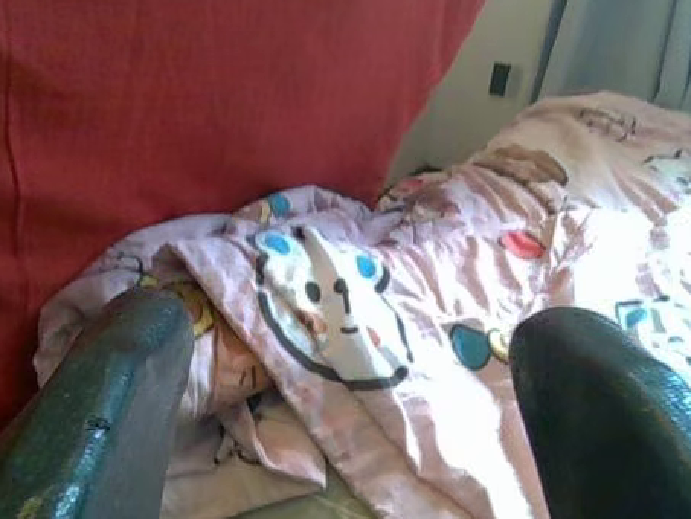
Q: Which is closer to where the photo was taken from, the surface at (314, 208) or the surface at (502, 179)? Answer in a sentence.
A: Looking at the surface at (314, 208) and the surface at (502, 179), what sits nearer the lens is the surface at (314, 208).
Q: Judging by depth only, is the surface at (125, 165) nearer to the viewer than the surface at (432, 179)? Yes or no?
A: Yes
Q: The surface at (104, 444) — depth in m? Answer in a sentence.
A: The depth of the surface at (104, 444) is 0.060 meters.
Q: distance from camera to the surface at (339, 69) in m? Answer in a sentence.
A: The surface at (339, 69) sits 0.724 meters from the camera.
Q: Distance, the surface at (502, 179) to the surface at (432, 179) in m? Answer in a sentence.
A: The direct distance between the surface at (502, 179) and the surface at (432, 179) works out to 0.133 meters.
Q: So how far is the surface at (125, 165) from the surface at (383, 330) in m? Answer in a sentence.
A: Measured point to point, the surface at (125, 165) and the surface at (383, 330) are 0.288 meters apart.
Q: Along the viewing direction, how far away is the surface at (383, 330) in m? Answer in a sentence.
A: The depth of the surface at (383, 330) is 0.595 meters.
